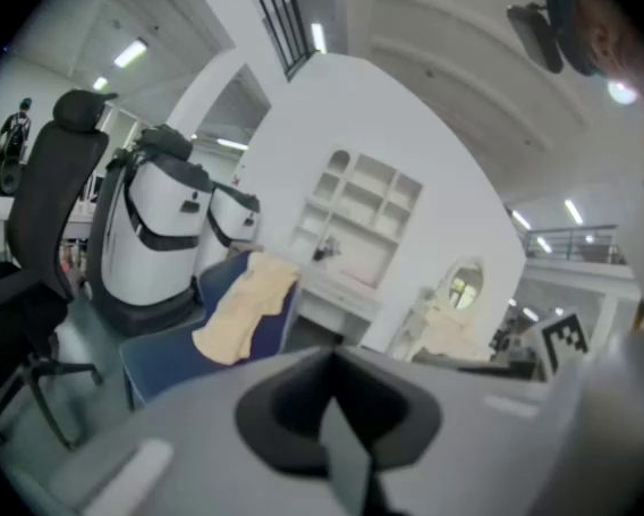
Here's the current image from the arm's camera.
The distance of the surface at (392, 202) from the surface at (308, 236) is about 91 cm.
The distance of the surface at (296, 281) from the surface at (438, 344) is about 155 cm.
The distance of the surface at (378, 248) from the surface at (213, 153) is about 529 cm.
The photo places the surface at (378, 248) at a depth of 172 cm.
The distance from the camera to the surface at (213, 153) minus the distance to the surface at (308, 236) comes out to 225 cm.
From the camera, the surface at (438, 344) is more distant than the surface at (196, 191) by 46 cm.
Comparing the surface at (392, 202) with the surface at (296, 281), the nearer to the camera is the surface at (296, 281).
